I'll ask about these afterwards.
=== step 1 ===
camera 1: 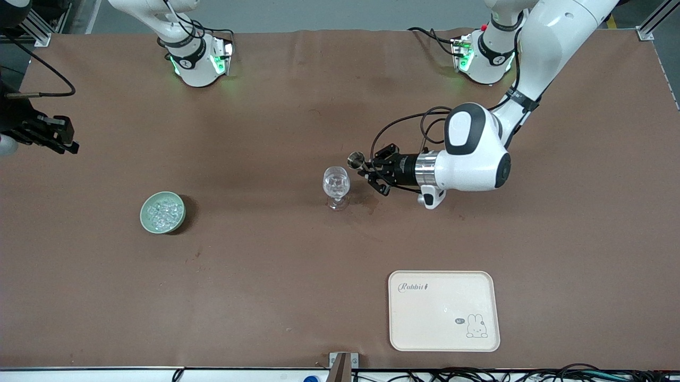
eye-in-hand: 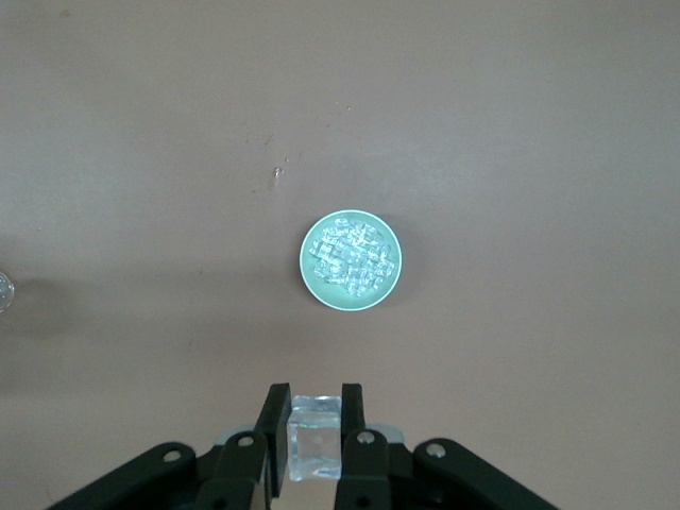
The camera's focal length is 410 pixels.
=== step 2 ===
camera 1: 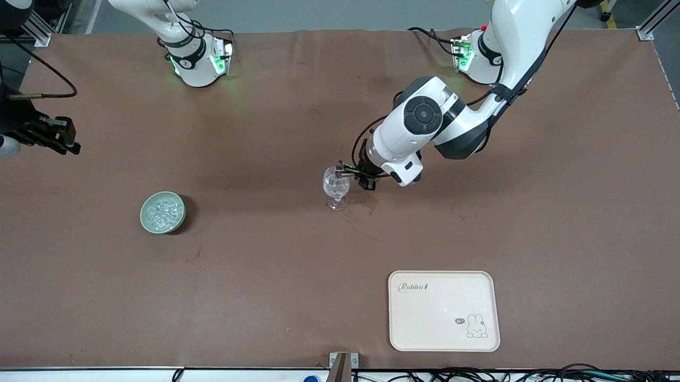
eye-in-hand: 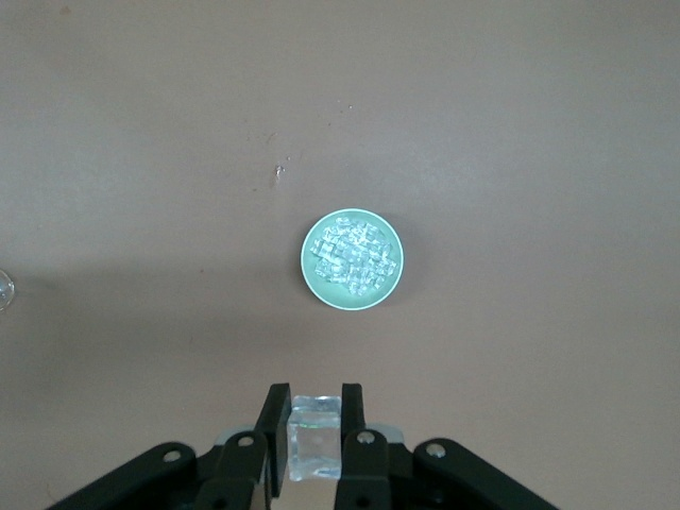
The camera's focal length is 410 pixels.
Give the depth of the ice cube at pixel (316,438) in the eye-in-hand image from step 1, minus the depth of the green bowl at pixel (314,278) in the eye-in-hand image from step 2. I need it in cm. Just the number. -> -42.5
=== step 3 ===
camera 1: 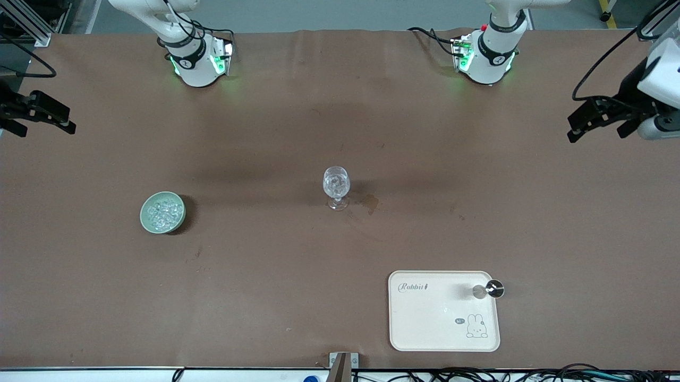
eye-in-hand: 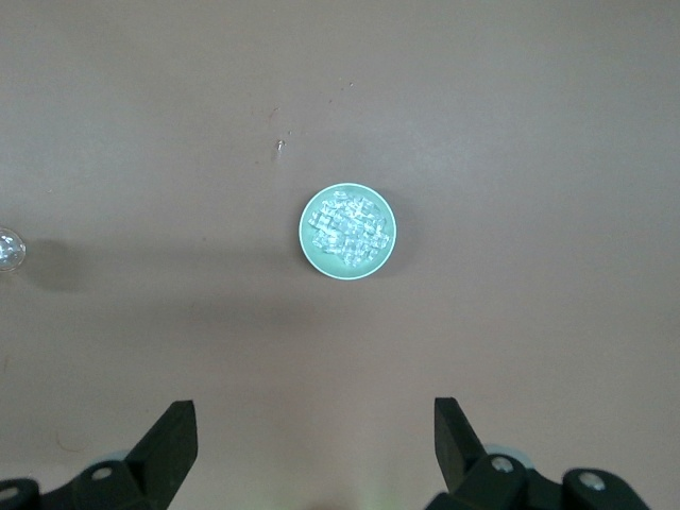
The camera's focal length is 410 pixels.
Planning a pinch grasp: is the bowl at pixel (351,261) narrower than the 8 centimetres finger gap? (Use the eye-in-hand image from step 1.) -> no
